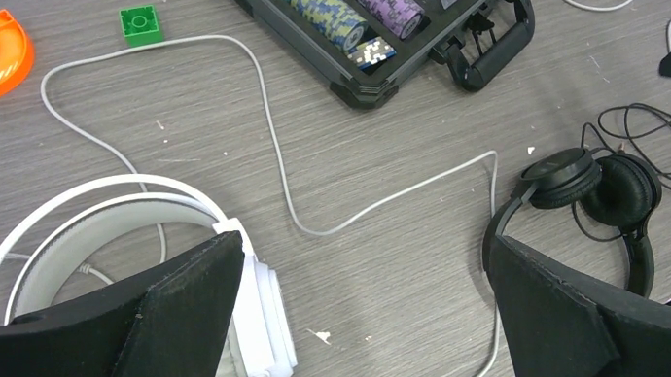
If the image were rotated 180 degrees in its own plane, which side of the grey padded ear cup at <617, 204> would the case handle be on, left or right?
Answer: right
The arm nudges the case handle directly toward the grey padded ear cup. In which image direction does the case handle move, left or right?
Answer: right
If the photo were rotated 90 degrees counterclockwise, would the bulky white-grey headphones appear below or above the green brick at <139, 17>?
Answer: above
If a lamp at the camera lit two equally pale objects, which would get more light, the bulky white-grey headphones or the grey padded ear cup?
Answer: the bulky white-grey headphones
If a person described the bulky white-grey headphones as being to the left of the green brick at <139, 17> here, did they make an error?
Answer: yes
